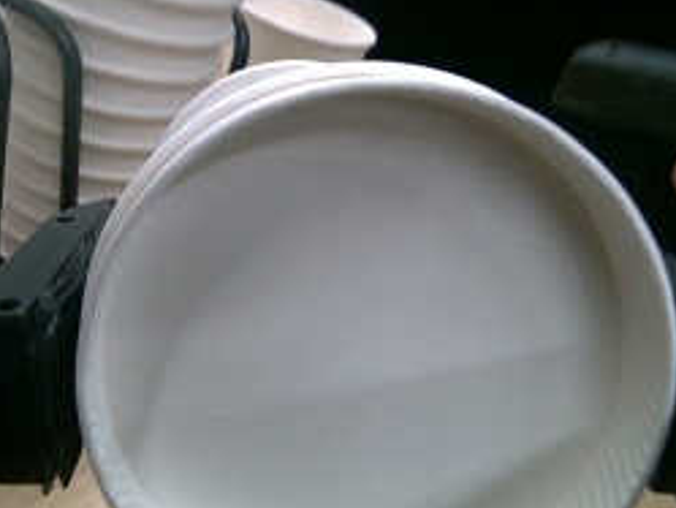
Operator: Depth comparison between the surface at (61, 359) and the surface at (85, 186): which is farther?
Robot: The surface at (85, 186).
Operator: Looking at this photo, what's the depth of the surface at (63, 80)?
Robot: 18.1 centimetres.
Operator: Of the two, the surface at (354, 330) and the surface at (31, 150), which is closest to the camera?
Robot: The surface at (354, 330).
Operator: Please give distance of the surface at (85, 186) from the surface at (628, 262).
Robot: 19.1 centimetres.
Operator: depth from camera for the surface at (628, 262)
Robot: 8.0 centimetres.
